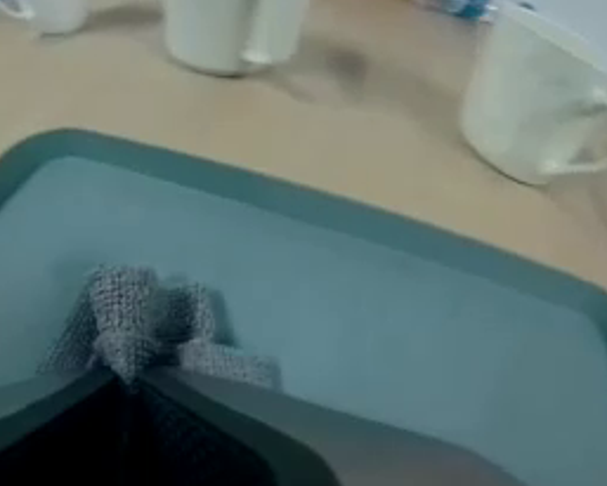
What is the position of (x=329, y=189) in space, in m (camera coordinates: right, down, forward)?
(0.014, -0.027, 0.194)

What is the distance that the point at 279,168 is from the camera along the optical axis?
195 millimetres

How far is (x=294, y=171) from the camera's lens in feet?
0.644

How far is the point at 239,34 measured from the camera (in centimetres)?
21.7

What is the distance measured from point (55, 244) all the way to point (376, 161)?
0.597 feet

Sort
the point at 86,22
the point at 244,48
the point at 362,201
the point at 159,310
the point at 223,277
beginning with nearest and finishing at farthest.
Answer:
the point at 159,310
the point at 223,277
the point at 362,201
the point at 244,48
the point at 86,22

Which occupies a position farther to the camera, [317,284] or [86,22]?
[86,22]

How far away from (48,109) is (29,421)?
205 millimetres

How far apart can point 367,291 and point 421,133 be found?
0.143m

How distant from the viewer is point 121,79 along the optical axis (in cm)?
21.7

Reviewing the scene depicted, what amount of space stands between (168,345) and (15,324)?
0.060 meters

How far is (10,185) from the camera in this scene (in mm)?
132

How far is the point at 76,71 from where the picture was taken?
21.0 centimetres

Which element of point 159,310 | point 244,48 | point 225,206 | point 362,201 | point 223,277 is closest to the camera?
point 159,310

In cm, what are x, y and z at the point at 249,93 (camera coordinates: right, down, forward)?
(-3.2, -10.4, 23.7)

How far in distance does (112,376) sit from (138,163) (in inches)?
4.36

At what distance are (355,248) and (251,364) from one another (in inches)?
2.83

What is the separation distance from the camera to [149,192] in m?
0.158

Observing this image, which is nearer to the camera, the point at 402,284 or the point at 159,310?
the point at 159,310

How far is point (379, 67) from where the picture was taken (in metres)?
0.313

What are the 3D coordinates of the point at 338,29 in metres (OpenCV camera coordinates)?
(0.052, -0.221, 0.361)

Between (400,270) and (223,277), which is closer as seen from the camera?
(223,277)

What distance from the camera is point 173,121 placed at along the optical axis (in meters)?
0.198
